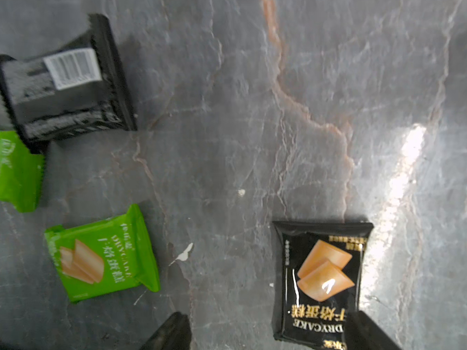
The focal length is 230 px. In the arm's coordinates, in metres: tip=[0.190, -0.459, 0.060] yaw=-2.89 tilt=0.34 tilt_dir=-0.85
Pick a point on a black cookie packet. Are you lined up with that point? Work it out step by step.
Black cookie packet: pixel (321, 285)
Where the gripper would land: (279, 263)
Gap right in the image ≈ 0.024 m
Gap up in the image ≈ -0.004 m
Image right, in the arm's axes = (cos(yaw), sin(yaw)) = (cos(-2.89), sin(-2.89)) = (-0.969, -0.249)
Image up, in the arm's axes = (-sin(yaw), cos(yaw)) = (0.249, -0.969)
Move = gap right × image right + gap up × image up = 0.024 × (-0.969, -0.249) + (-0.004) × (0.249, -0.969) = (-0.024, -0.002) m
Goal = tip + move = (0.190, -0.459) + (-0.024, -0.002) = (0.166, -0.461) m
Distance to move = √((-0.024)² + (-0.002)²) = 0.024 m
Lined up (within 0.02 m)? 0.024 ≥ 0.02, so no
